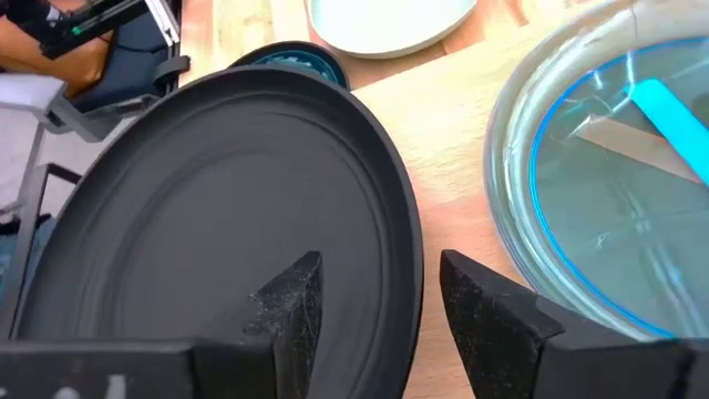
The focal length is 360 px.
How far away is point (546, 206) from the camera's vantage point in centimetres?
13.5

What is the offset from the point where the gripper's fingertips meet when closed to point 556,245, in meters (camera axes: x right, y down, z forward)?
(0.063, -0.003, 0.019)

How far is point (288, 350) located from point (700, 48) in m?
0.184

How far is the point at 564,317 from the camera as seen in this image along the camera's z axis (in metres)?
0.066

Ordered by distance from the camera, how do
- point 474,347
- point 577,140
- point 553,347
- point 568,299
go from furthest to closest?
point 577,140, point 568,299, point 474,347, point 553,347

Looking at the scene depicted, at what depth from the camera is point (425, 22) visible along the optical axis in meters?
0.366

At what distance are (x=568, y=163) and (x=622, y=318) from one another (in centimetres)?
5.8

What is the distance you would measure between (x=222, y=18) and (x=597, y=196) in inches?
20.83

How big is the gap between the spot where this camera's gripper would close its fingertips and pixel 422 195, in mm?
57

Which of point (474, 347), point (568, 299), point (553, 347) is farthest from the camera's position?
point (568, 299)

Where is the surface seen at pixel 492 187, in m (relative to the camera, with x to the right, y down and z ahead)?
(0.052, -0.005, 0.132)

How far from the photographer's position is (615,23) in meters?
0.142

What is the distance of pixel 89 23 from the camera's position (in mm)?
596

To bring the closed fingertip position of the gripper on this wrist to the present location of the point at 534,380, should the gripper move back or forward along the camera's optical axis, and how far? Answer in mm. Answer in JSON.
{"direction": "back", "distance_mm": 47}

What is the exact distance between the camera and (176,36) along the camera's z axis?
0.519 meters

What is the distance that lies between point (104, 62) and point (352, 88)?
1024mm

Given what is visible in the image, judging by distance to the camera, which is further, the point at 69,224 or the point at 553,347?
the point at 69,224

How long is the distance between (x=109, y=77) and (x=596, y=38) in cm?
121.0

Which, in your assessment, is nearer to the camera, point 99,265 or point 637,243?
point 637,243

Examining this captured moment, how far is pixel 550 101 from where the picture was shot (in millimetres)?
143

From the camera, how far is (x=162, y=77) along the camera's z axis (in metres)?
0.492

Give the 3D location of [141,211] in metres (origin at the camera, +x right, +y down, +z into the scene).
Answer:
(-0.112, 0.005, 0.190)

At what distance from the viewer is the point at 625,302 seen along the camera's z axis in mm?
119

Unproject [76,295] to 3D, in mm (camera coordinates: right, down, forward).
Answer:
(-139, 47, 180)

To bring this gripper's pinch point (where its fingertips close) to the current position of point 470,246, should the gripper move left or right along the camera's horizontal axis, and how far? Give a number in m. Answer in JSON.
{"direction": "right", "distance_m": 0.037}

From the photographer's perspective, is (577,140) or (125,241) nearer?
(577,140)

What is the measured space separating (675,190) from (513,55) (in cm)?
8.6
